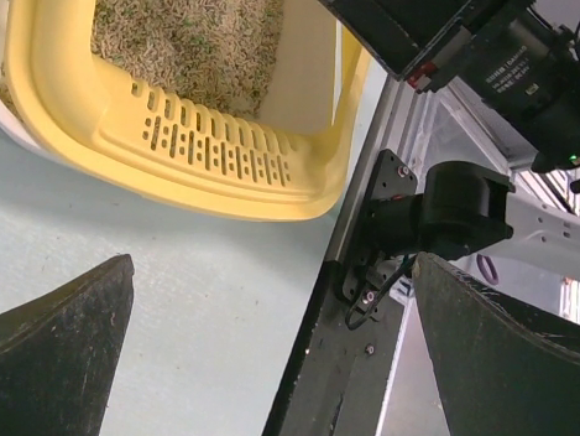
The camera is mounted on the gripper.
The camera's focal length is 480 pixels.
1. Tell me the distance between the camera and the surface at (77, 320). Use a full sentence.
From the viewpoint of this photo, the surface at (77, 320) is 10.6 centimeters away.
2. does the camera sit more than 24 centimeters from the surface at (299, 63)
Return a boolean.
true
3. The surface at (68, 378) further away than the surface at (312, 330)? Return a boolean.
false
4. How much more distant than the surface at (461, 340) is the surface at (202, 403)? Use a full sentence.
Subtracting the depth of the surface at (461, 340) from that of the surface at (202, 403) gives 28.0 centimeters.
